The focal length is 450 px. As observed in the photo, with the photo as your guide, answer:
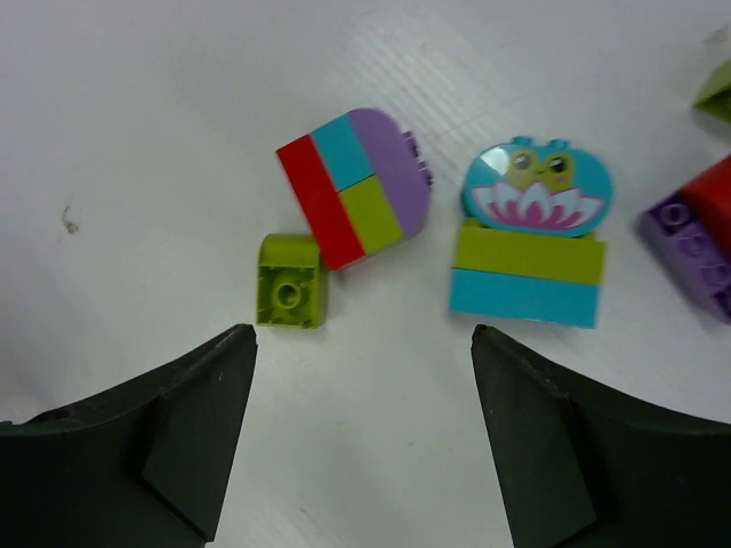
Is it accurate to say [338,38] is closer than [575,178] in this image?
No

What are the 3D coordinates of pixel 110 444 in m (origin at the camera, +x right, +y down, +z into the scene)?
(-0.038, 0.026, 0.068)

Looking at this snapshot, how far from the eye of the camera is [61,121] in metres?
0.261

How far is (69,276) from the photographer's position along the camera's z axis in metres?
0.264

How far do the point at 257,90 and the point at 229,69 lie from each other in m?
0.021

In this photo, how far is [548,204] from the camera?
0.630 feet

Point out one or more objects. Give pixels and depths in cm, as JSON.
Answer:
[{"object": "small lime green single-stud brick", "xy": [291, 282], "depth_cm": 22.5}]

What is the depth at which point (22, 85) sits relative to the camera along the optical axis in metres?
0.265

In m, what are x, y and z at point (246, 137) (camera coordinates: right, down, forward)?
(-0.063, -0.073, 0.244)

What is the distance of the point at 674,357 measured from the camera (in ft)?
0.701

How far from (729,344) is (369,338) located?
0.171m

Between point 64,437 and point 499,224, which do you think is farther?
point 499,224

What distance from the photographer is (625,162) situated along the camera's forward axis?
215 millimetres

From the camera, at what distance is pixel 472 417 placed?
9.03 inches

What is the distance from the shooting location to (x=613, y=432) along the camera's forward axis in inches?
2.53

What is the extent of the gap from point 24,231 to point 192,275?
11.3 centimetres

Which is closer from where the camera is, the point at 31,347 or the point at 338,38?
the point at 338,38
